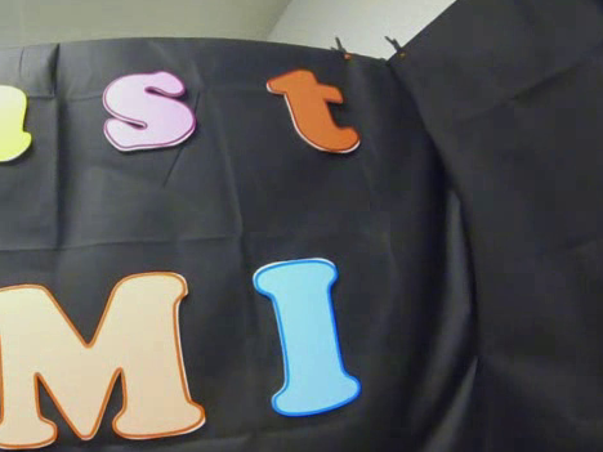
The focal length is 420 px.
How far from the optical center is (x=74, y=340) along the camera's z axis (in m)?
0.533

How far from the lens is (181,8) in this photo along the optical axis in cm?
222.5

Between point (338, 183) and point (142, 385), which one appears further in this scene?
point (338, 183)

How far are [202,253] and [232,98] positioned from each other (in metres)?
0.453

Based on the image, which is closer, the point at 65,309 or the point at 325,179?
the point at 65,309

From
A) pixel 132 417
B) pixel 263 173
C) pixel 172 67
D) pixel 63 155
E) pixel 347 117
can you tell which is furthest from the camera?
pixel 347 117

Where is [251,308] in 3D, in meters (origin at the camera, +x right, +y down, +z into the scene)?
(-0.081, 0.156, 0.683)

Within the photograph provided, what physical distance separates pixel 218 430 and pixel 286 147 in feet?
2.122

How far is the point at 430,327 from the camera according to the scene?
2.648 feet

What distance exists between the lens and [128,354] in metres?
0.561

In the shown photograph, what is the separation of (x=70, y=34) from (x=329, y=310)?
8.044ft

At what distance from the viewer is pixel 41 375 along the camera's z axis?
1.597 ft

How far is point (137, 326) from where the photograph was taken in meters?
0.587

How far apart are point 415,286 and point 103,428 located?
655mm

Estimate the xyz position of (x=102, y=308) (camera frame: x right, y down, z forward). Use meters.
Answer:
(-0.310, 0.147, 0.579)

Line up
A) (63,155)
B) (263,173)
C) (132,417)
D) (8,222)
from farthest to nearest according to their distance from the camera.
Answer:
1. (263,173)
2. (63,155)
3. (8,222)
4. (132,417)

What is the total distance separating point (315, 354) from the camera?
2.238 feet

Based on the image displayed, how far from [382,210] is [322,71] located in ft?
1.677

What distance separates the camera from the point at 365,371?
27.74 inches

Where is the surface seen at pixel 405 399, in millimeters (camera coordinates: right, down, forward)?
(230, 344, 720)

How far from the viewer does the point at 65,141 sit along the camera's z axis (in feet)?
2.318

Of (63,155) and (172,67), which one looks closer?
(63,155)

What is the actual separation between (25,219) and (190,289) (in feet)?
1.060
